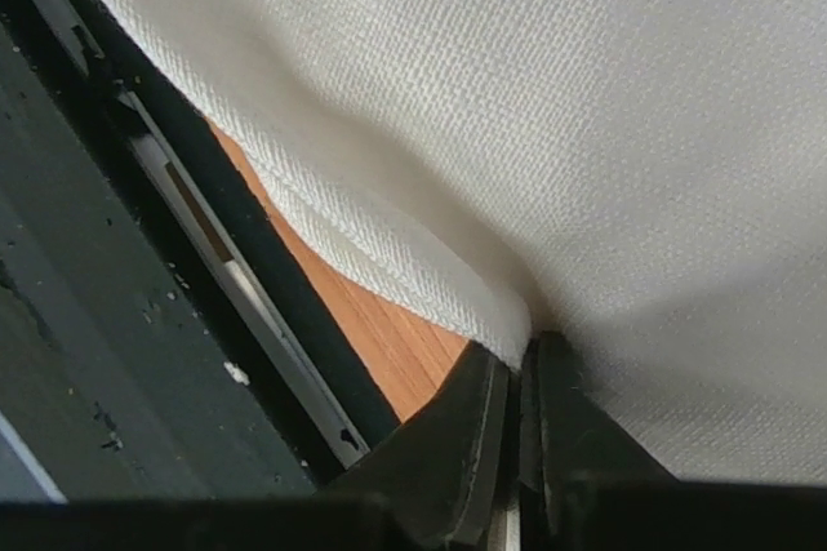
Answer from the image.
Measured at the fingertips, my distance to the point near (524, 369) is 2.9 cm.
The arm's lateral step to align the jaws with the white weave near (783, 78) is 3.6 cm to the right.
